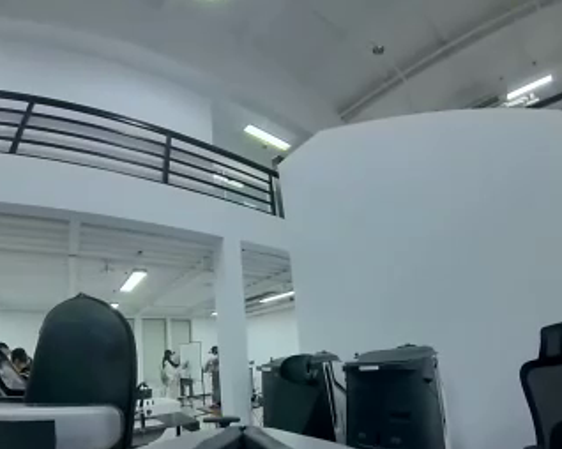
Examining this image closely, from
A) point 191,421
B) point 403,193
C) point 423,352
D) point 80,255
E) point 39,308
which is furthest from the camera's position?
point 39,308

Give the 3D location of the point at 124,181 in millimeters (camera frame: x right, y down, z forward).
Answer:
(-1357, -437, 2183)

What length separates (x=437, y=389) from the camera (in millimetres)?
1286

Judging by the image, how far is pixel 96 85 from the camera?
2617mm

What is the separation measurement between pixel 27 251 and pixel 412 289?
394.6 centimetres

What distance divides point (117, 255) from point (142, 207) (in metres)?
1.266

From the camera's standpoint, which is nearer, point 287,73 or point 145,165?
point 145,165

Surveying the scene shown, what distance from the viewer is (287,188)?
342.8 centimetres

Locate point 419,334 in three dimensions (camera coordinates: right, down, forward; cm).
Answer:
(108.3, 78.9, 182.3)

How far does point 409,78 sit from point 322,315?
5.164 metres

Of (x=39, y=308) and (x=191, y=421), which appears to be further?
(x=39, y=308)

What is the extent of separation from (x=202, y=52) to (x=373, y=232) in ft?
11.517

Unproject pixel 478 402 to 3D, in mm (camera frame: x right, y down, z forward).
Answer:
(1396, 1103, 1355)

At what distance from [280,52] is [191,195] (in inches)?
145.01

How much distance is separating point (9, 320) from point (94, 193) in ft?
13.808

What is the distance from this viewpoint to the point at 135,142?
2.589 metres

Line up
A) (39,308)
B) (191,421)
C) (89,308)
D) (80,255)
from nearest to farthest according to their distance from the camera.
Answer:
1. (89,308)
2. (191,421)
3. (80,255)
4. (39,308)

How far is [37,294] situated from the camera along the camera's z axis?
335.4cm

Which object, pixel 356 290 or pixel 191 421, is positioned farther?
pixel 356 290

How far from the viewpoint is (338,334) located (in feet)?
7.611

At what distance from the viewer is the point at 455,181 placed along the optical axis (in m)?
2.000

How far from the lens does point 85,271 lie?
3044mm

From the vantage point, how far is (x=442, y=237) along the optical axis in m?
1.945
